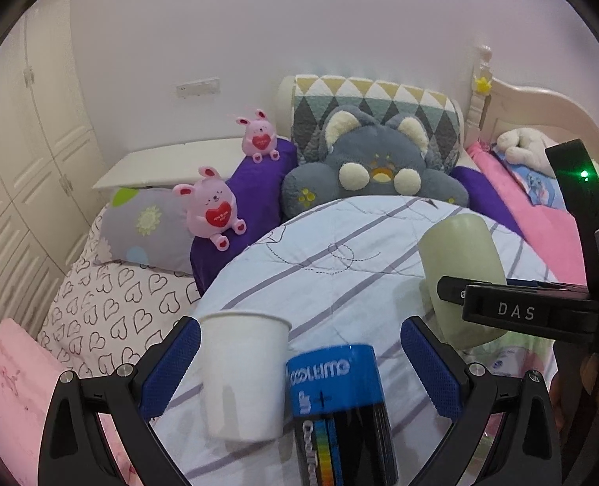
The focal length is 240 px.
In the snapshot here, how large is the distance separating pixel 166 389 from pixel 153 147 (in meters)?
1.550

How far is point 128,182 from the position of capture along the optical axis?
36.81 inches

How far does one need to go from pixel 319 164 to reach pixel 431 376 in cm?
75.4

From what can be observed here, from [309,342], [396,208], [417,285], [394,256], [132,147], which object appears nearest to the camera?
[309,342]

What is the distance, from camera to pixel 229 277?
0.257 m

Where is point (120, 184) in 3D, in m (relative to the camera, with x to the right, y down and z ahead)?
(-0.884, -0.295, 0.937)

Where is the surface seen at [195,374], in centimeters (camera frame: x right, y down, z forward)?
(-9.3, 11.7, 17.9)

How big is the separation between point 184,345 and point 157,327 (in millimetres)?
716

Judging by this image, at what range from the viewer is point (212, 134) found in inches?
44.43

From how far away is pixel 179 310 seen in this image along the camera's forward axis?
0.677 m

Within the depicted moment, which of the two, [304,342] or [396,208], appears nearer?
[304,342]

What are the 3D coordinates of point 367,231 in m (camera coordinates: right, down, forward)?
(0.086, -0.015, 0.295)

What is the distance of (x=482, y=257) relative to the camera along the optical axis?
15.5 cm

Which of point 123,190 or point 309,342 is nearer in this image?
point 309,342

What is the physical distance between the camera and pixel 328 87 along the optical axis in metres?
0.770

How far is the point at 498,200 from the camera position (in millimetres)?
588

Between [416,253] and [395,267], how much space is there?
0.039 meters

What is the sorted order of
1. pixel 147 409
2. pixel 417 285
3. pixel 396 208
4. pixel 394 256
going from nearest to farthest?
1. pixel 147 409
2. pixel 417 285
3. pixel 394 256
4. pixel 396 208

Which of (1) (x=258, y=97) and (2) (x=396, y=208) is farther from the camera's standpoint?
(1) (x=258, y=97)

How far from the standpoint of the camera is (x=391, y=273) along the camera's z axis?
252mm

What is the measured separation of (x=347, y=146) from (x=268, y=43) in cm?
60.4

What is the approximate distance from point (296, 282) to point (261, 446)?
0.538 feet

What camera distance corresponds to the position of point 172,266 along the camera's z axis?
2.538 ft
